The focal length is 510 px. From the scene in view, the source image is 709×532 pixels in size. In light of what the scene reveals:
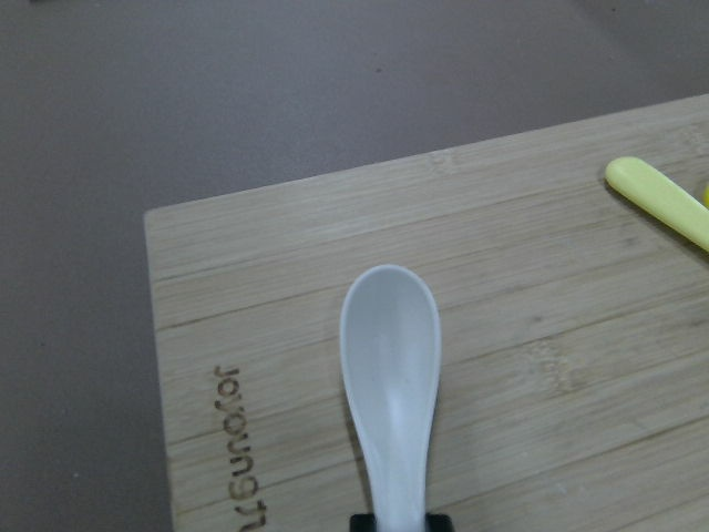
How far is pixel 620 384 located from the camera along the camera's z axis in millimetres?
191

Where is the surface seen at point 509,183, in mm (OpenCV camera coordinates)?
(73, -39, 244)

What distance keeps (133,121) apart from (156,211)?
86mm

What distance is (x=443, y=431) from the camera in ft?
0.59

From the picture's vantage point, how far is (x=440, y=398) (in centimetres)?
18.6

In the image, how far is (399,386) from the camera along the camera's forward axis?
0.18 meters

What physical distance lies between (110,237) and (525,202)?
0.638 ft

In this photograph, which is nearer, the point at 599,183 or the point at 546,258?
the point at 546,258

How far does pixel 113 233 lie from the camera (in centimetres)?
24.2

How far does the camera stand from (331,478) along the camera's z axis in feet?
0.56

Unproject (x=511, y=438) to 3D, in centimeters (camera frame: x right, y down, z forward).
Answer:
(5.4, 6.1, 17.9)

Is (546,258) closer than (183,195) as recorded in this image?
Yes

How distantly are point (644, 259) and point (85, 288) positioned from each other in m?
0.24

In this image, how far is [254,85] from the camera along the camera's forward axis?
30.5 cm

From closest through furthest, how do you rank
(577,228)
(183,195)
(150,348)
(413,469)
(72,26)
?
(413,469) → (150,348) → (577,228) → (183,195) → (72,26)

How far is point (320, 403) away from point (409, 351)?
3.7cm

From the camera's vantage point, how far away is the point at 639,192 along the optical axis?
232 mm

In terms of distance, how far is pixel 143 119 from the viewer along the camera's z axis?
286 millimetres

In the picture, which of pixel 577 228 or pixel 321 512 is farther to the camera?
pixel 577 228

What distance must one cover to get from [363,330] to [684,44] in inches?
12.43

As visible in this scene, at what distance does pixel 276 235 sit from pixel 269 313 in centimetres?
3.8

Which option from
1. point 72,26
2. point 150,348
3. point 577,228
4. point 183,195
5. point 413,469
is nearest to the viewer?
point 413,469

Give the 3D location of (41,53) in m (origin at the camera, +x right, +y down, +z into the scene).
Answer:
(-0.195, -0.131, 0.317)
